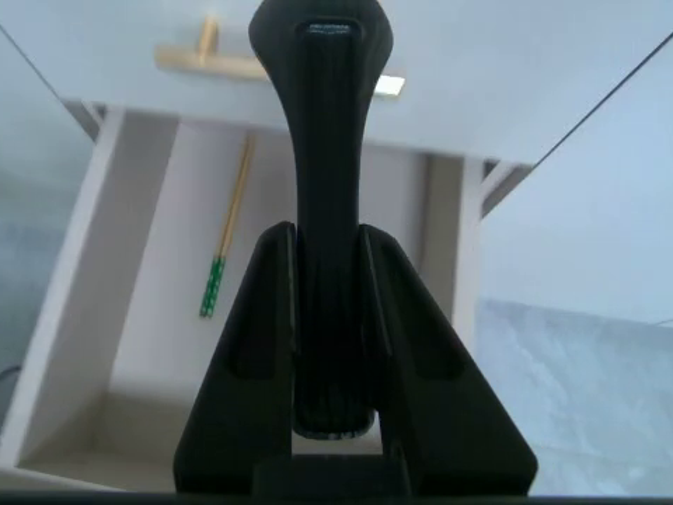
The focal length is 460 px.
Comparing pixel (181, 295) and pixel (404, 46), the more distant object is pixel (181, 295).
Pixel (520, 31) lies at roughly nine inches from the camera.
The distance of pixel (404, 46) from pixel (520, 31) is about two inches.
